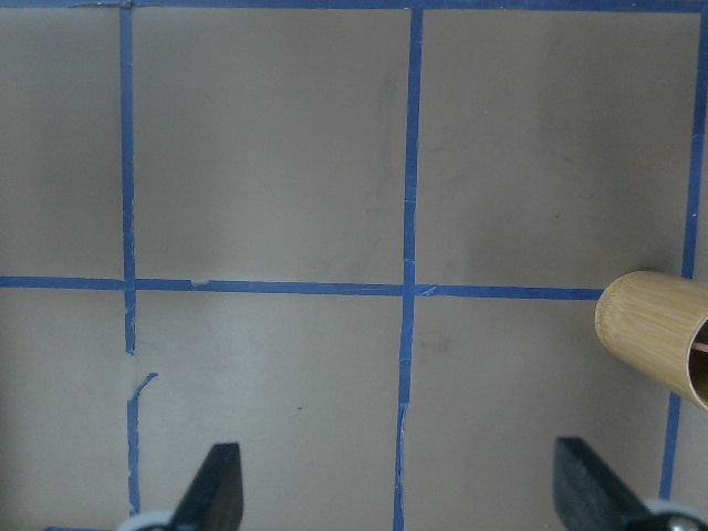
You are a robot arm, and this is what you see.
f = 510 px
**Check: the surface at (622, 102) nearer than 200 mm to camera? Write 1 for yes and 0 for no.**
0

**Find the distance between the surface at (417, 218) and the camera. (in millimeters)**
The depth is 436 mm.

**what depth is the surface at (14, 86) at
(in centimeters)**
Roughly 43.3 cm.

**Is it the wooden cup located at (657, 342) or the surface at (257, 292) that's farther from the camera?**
The surface at (257, 292) is deeper.

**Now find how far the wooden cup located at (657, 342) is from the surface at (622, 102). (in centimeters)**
Best guess: 20.2 cm.

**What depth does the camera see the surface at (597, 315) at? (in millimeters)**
The camera is 436 mm from the surface at (597, 315).

